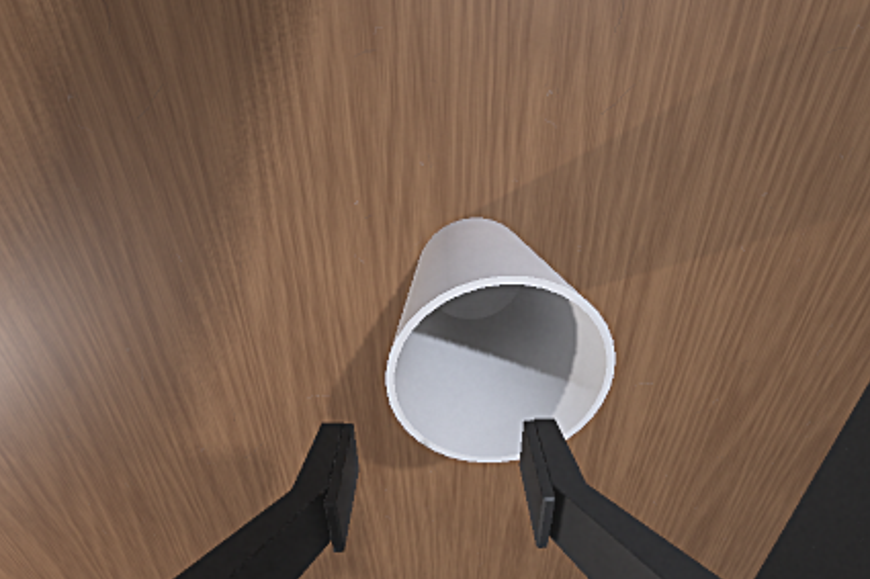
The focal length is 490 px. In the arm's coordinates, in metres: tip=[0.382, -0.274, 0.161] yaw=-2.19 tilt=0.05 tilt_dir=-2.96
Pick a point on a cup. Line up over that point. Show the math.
Cup: pixel (494, 346)
Spot straight below the gripper: (429, 304)
Error right in the picture ~ 0.033 m
Error up in the picture ~ -0.057 m
Picture right, in the arm's axes = (cos(yaw), sin(yaw)) = (cos(-2.19), sin(-2.19)) = (-0.580, -0.814)
Picture up, in the arm's axes = (-sin(yaw), cos(yaw)) = (0.814, -0.580)
Move = error right * picture right + error up * picture up = 0.033 * (-0.580, -0.814) + (-0.057) * (0.814, -0.580) = (-0.066, 0.006) m
New position = tip + move = (0.382, -0.274) + (-0.066, 0.006) = (0.316, -0.268) m
Length of the move = sqrt((-0.066)**2 + 0.006**2) = 0.066 m
Lined up already (within 0.02 m)? 0.066 >= 0.02, so no
